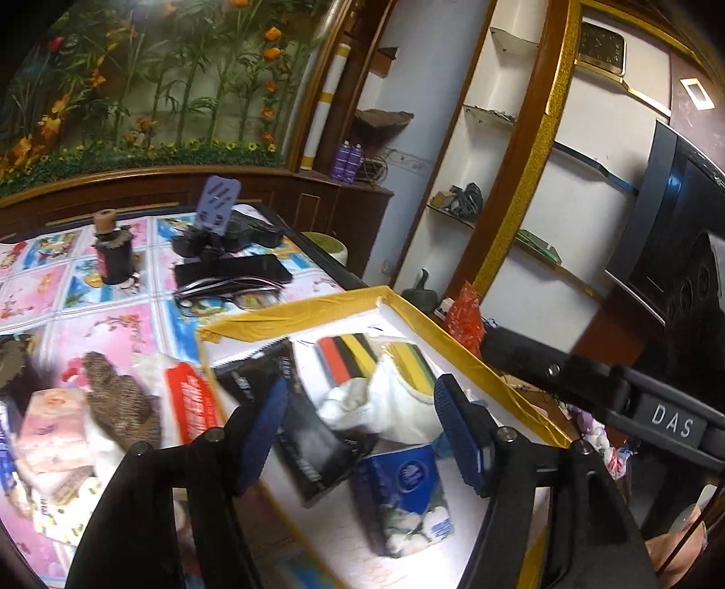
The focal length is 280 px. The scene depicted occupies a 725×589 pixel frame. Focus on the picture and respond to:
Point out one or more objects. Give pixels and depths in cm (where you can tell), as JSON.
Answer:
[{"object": "pink tissue pack", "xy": [55, 426]}, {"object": "purple phone stand", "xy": [218, 204], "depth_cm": 33.6}, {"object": "black packet", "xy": [304, 444], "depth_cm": 16.5}, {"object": "brown knitted glove", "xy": [123, 399]}, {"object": "dark spool", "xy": [113, 254]}, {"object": "red-and-white packet", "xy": [190, 399], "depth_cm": 15.9}]

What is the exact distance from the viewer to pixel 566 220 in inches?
36.13

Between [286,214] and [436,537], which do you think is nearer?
[436,537]

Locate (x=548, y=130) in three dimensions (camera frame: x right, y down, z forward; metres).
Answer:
(0.798, -0.744, 0.808)

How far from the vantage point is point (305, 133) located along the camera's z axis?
1219 millimetres

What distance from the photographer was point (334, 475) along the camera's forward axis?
0.163 meters

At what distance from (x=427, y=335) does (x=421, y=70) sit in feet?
5.866

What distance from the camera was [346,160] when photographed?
1.341 m

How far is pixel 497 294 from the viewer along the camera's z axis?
1.217 metres

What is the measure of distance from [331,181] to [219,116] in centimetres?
69.0

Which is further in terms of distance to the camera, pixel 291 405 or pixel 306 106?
pixel 306 106

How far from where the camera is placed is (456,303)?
1034 millimetres

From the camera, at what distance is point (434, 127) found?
131.9 cm

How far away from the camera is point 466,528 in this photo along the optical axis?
0.507 ft

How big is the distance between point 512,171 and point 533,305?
0.603 m

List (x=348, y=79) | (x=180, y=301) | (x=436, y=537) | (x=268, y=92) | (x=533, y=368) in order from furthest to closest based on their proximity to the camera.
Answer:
1. (x=348, y=79)
2. (x=268, y=92)
3. (x=180, y=301)
4. (x=436, y=537)
5. (x=533, y=368)

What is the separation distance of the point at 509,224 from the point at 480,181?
0.280m

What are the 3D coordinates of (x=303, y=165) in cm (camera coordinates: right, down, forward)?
(-33.5, -81.2, 145.6)
